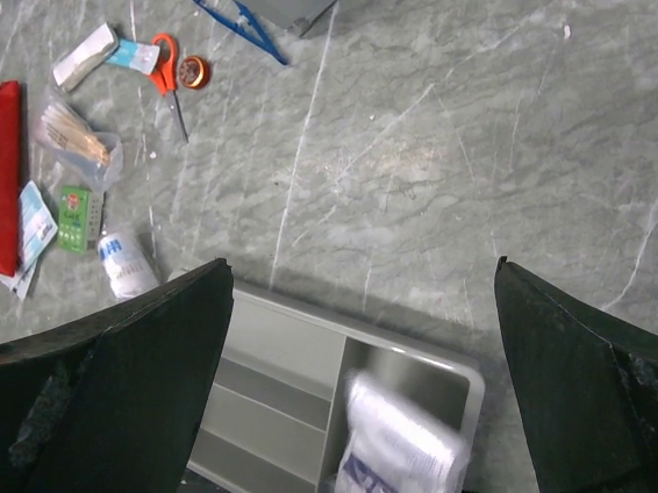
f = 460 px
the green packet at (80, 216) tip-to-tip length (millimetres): 56
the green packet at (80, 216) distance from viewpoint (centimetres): 39.8
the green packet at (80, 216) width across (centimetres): 3.7
